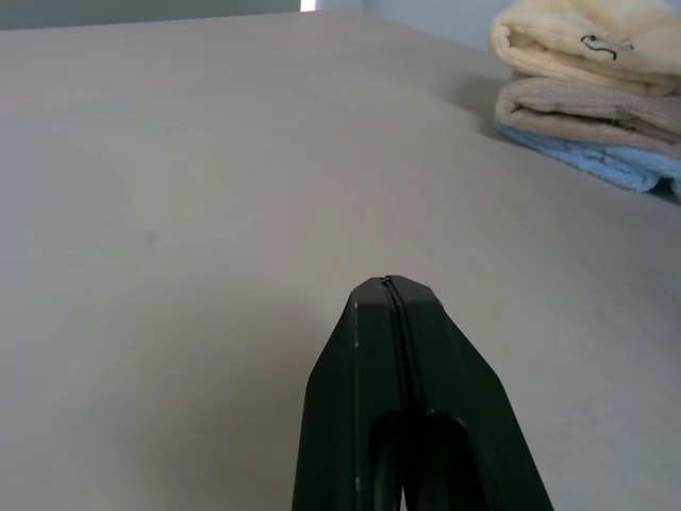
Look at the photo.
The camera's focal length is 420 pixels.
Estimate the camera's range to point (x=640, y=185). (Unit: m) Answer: 0.360 meters.
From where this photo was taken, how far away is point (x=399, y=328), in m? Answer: 0.071 meters or so.
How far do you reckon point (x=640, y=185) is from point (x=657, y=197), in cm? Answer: That's roughly 1.9 centimeters.
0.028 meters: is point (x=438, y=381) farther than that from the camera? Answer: yes
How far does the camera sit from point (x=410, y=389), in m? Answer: It's roughly 0.061 meters from the lens.
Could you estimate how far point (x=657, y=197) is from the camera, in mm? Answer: Depth: 361 millimeters.
